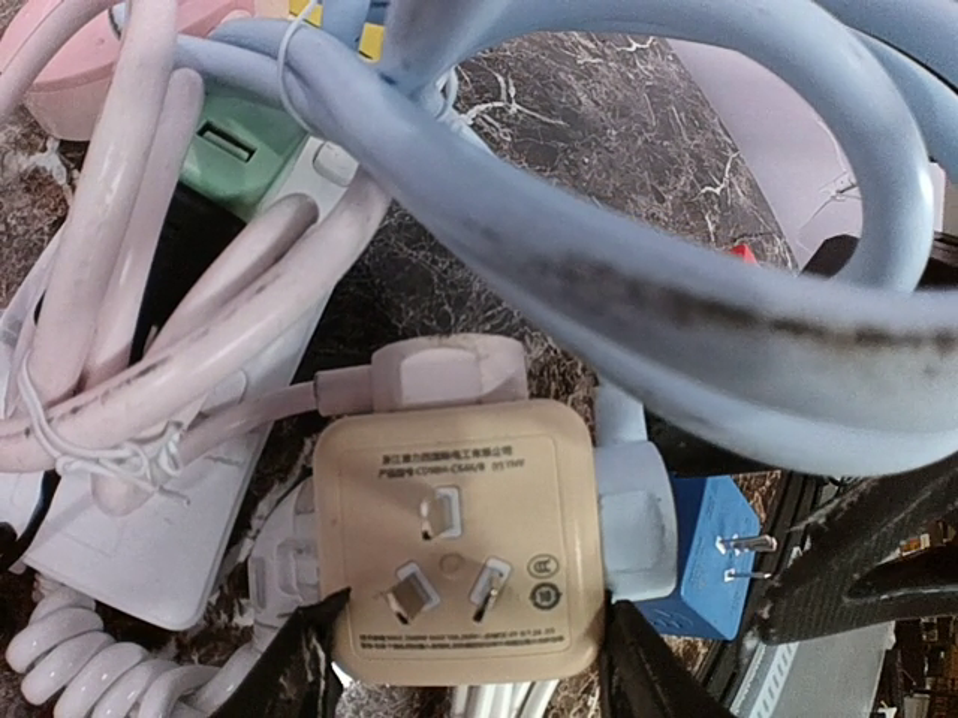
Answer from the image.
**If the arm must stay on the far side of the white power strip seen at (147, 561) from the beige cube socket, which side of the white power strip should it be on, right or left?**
left

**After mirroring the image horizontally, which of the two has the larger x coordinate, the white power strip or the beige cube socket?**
the white power strip

